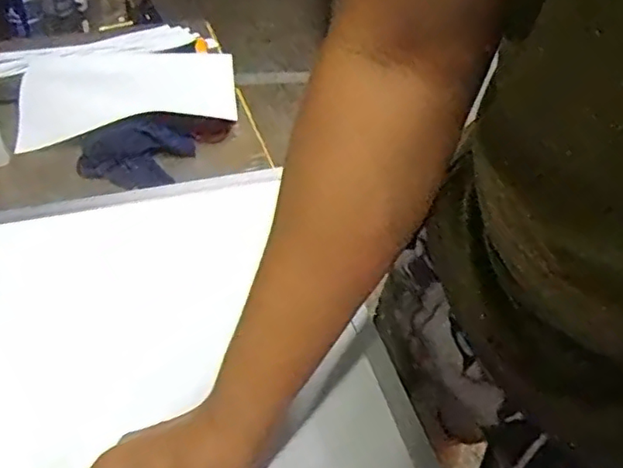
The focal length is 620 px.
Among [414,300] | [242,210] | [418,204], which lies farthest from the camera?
[242,210]

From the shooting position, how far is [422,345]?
0.57 metres

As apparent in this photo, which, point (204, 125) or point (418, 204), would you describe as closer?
point (418, 204)

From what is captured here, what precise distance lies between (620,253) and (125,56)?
0.72 metres

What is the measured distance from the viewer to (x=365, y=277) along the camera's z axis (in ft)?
1.21

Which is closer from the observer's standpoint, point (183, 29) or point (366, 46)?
point (366, 46)

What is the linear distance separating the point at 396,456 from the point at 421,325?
0.391 feet

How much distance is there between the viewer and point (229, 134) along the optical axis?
2.480ft

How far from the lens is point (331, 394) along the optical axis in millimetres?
520

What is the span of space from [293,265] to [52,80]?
0.56 metres

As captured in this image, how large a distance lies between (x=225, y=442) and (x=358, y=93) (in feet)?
0.71

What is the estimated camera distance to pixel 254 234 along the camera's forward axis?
714 millimetres

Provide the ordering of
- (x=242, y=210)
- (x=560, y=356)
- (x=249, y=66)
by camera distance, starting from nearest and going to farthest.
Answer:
(x=560, y=356)
(x=242, y=210)
(x=249, y=66)

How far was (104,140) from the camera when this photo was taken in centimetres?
68.2

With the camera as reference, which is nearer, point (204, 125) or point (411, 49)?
point (411, 49)

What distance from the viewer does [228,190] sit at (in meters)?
0.68

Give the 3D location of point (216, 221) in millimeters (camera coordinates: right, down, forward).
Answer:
(-108, -15, 693)

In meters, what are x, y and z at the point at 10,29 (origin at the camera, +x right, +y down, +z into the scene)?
(-0.525, -0.357, 1.024)

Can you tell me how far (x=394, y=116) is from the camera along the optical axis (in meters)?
0.34

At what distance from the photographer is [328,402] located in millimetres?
517

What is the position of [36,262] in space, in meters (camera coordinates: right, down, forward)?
(-0.290, 0.030, 0.633)

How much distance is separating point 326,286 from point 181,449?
13.1cm

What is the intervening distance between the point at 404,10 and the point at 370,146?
76 mm
